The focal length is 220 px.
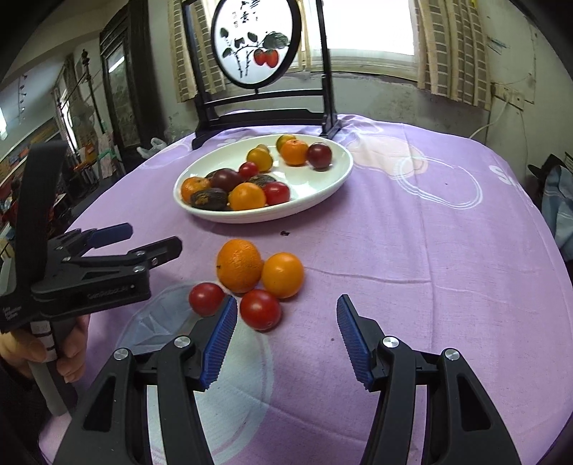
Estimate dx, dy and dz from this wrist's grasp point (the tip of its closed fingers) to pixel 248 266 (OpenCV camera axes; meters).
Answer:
(-0.031, -0.019, 0.036)

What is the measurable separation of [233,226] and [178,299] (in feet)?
0.339

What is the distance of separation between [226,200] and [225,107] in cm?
119.4

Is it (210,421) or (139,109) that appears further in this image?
(139,109)

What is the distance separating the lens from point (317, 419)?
106 millimetres

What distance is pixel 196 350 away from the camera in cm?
7.4

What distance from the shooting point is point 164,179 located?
1.235ft

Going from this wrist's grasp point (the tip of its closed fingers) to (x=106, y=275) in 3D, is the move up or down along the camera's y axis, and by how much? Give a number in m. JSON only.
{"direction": "up", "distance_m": 0.018}

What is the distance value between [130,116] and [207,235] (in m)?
1.645

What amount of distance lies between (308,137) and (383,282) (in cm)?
28.8

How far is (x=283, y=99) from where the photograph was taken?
96.3 cm

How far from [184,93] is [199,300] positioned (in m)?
1.210

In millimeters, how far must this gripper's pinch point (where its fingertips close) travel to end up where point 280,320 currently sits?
41

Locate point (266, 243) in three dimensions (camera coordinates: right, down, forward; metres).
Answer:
(-0.021, 0.000, 0.224)

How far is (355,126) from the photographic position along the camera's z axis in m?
0.450

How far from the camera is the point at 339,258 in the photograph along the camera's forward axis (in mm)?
199

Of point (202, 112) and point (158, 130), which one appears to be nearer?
point (202, 112)

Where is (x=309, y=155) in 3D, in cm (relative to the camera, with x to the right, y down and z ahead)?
(3.2, -12.8, 30.2)

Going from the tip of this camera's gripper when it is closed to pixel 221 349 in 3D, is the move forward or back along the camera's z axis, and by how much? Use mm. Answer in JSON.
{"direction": "back", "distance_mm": 41}

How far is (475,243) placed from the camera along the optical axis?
0.586 ft

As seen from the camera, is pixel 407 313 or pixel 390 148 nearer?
pixel 407 313

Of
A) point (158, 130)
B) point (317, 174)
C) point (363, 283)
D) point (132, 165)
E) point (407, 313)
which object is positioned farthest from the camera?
point (132, 165)

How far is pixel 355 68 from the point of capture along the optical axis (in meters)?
0.727

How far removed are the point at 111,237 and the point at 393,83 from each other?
1.099 meters

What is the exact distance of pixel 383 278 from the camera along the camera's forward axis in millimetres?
177

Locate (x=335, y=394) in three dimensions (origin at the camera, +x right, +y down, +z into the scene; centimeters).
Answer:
(3.1, 9.8, 11.7)

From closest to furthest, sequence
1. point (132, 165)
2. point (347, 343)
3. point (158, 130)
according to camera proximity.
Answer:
point (347, 343), point (158, 130), point (132, 165)
